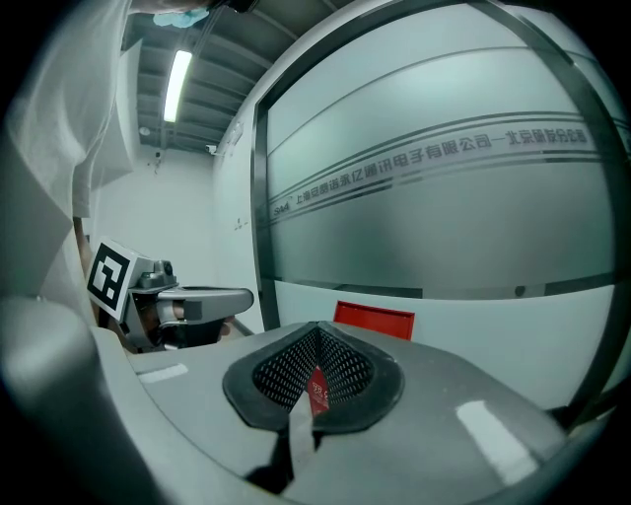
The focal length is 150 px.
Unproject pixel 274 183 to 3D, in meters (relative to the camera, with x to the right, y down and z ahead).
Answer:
(-0.341, -0.536, 1.130)

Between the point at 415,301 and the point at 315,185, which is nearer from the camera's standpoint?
the point at 415,301

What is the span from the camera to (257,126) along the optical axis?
1.21 m

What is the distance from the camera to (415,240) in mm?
489

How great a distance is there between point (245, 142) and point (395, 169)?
177.4 cm

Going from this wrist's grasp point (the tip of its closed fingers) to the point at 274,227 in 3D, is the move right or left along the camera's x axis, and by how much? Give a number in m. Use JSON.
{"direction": "left", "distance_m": 0.323}

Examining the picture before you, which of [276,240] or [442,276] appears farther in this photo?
[276,240]

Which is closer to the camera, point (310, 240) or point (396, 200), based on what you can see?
point (396, 200)

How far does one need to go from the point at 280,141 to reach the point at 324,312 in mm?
1341

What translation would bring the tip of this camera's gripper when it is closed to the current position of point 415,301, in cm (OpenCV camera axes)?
(38.2, 14.3, 38.0)

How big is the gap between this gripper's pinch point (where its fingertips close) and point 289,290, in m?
0.98

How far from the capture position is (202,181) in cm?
287.8

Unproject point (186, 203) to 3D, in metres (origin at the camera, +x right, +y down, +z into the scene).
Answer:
(-2.934, -1.043, 2.661)

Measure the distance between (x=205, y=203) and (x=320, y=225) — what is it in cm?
347.2

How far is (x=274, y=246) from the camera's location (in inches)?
45.42

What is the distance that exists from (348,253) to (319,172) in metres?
0.49

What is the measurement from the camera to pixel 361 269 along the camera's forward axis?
2.135ft

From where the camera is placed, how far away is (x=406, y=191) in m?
0.50

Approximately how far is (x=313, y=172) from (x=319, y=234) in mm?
381

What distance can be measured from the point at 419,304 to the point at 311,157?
0.96 meters

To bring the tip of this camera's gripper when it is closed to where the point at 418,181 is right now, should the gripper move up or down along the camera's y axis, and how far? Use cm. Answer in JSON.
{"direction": "up", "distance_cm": 30.5}

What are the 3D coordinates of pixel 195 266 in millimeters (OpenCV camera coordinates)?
(-2625, 372, 2707)

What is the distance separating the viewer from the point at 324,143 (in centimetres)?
75.4

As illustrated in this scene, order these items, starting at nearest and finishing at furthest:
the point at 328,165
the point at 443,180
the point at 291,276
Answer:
the point at 443,180 → the point at 328,165 → the point at 291,276

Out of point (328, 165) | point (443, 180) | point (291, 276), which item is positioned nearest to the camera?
point (443, 180)

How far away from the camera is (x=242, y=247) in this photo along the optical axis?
1492 mm

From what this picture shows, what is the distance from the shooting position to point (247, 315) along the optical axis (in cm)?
151.6
